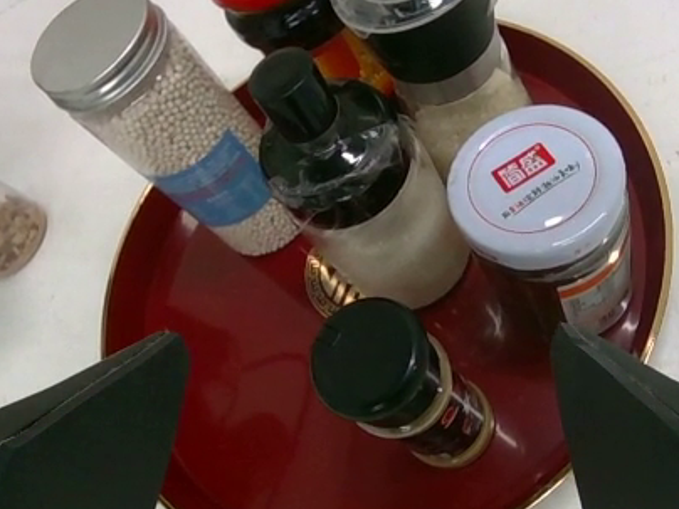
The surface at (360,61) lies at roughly 31.5 cm from the camera.
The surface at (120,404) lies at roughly 11.6 cm from the camera.
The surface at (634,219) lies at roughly 29.7 cm from the camera.
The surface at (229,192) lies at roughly 33.0 cm from the camera.
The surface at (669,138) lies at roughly 31.4 cm from the camera.
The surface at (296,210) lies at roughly 25.1 cm from the camera.
